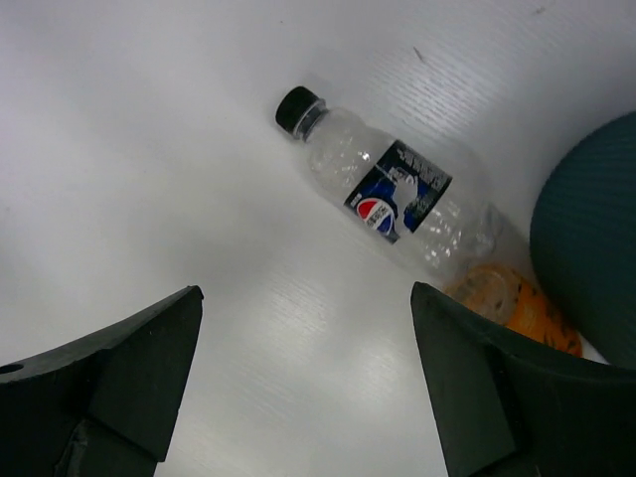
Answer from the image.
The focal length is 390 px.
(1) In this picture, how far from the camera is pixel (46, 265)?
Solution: I'd estimate 32.4 centimetres.
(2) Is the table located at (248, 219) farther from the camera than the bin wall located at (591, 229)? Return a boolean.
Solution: true
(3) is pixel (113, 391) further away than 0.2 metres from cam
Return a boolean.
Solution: false
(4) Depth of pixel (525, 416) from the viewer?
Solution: It's about 6.8 centimetres away.
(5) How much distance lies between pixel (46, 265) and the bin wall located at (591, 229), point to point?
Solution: 38.8 centimetres
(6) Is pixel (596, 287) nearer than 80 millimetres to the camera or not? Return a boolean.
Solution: false
